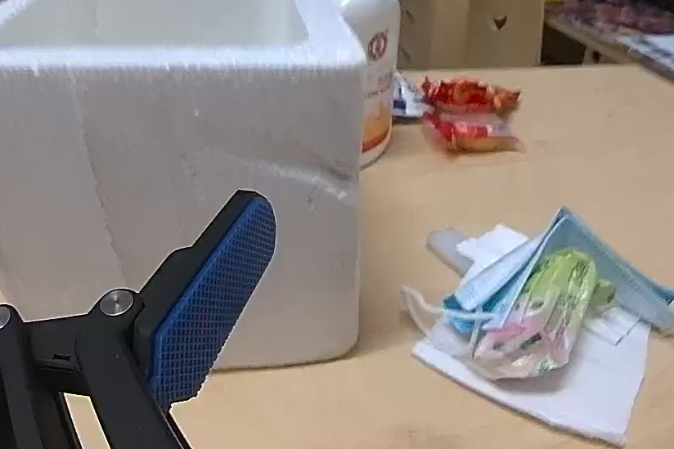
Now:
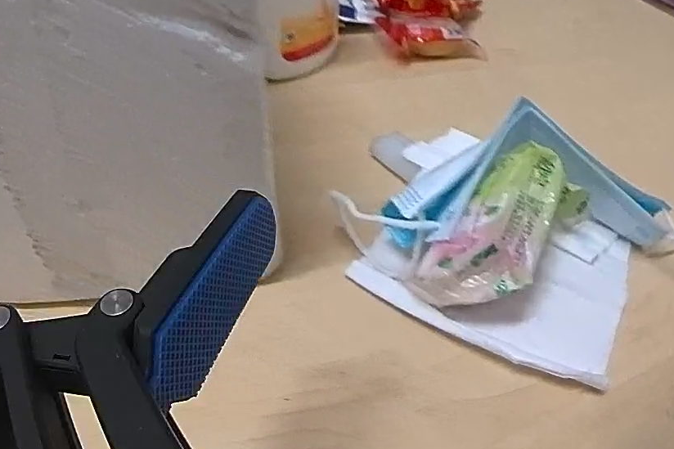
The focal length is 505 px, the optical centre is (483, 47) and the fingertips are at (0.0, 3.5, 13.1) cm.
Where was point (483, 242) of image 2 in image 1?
[530, 331]
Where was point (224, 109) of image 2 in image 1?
[330, 234]
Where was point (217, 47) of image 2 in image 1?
[325, 187]
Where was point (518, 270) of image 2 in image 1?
[558, 352]
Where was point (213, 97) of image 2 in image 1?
[321, 225]
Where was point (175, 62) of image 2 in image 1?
[289, 197]
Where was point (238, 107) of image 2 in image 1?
[341, 237]
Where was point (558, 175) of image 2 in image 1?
[591, 275]
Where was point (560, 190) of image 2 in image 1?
[593, 286]
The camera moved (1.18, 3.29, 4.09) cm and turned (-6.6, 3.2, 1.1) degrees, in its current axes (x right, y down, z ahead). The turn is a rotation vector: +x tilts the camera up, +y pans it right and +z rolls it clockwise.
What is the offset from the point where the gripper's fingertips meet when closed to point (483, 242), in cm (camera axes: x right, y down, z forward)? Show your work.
In image 1: (530, 331)
Lens distortion: too large to triangulate
Estimated depth ≈ 17.9 cm
Right of the camera ≈ 0.0 cm
Down from the camera ≈ 7.3 cm
Offset = (right, down, depth) − fingertips = (0.0, 7.3, 17.9) − (0.0, 3.5, 13.1) = (0.0, 3.8, 4.8) cm
Between the fingers? no
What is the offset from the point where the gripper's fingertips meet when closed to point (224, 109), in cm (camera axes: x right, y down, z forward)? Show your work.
In image 1: (330, 234)
Lens distortion: too large to triangulate
Estimated depth ≈ 14.4 cm
Right of the camera ≈ -8.2 cm
Down from the camera ≈ 2.0 cm
Offset = (right, down, depth) − fingertips = (-8.2, 2.0, 14.4) − (0.0, 3.5, 13.1) = (-8.2, -1.5, 1.3) cm
Between the fingers? no
